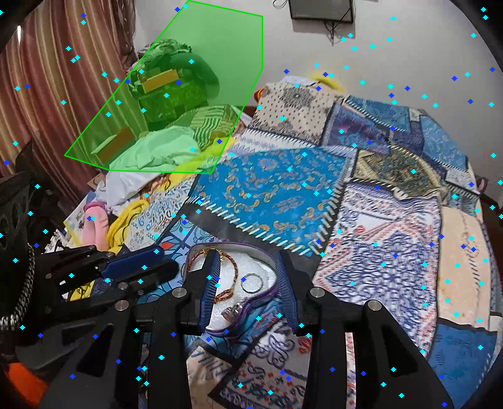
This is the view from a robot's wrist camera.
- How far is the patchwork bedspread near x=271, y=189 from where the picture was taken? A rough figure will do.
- About 29 cm.
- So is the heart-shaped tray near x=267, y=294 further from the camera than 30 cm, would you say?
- nope
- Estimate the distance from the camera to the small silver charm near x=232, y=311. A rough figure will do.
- 16 cm.
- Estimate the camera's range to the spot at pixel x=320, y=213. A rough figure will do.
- I'd estimate 24 cm.
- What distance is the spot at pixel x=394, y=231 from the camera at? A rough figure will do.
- That's 18 cm.
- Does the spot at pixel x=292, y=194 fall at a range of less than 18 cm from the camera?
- nope
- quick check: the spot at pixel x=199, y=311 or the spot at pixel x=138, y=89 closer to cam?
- That's the spot at pixel x=199, y=311.
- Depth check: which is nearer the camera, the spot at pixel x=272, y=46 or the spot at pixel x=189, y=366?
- That's the spot at pixel x=189, y=366.
